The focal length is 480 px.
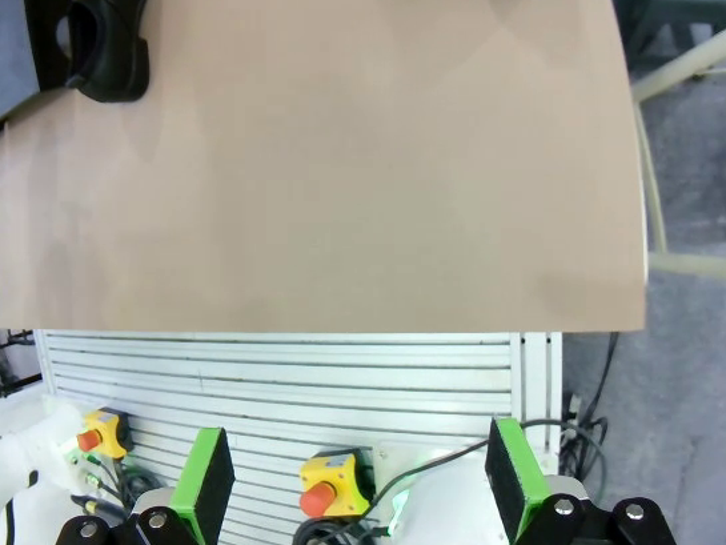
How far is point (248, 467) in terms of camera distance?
0.721 metres

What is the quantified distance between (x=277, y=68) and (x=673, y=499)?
1493 millimetres

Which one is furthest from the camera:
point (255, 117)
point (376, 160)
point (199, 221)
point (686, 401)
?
point (686, 401)

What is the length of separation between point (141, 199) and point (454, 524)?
0.517 metres

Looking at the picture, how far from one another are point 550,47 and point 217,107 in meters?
0.335

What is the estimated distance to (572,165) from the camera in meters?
0.365

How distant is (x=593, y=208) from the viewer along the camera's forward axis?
0.364m

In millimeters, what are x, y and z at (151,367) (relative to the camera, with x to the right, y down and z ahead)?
(-365, 161, 769)

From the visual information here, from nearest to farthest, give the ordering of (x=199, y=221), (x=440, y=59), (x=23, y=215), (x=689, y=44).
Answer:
1. (x=440, y=59)
2. (x=199, y=221)
3. (x=23, y=215)
4. (x=689, y=44)

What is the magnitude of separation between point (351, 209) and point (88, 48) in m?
0.368

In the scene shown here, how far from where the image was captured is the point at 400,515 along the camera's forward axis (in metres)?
0.537

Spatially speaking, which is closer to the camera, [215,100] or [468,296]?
[468,296]

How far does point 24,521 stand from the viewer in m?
0.820

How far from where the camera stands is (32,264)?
65.9 centimetres

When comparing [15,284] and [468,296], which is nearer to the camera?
[468,296]

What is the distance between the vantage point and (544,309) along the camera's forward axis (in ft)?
1.285

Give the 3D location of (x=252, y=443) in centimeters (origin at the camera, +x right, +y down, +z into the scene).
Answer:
(-17.2, 26.5, 70.9)

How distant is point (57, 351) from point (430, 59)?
939mm

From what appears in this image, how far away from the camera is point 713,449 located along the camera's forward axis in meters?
1.058

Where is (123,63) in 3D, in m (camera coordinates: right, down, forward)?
(-0.268, -0.240, 0.465)

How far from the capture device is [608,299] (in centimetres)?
37.0

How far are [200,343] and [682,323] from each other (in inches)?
45.20

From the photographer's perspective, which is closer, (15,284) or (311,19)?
(311,19)
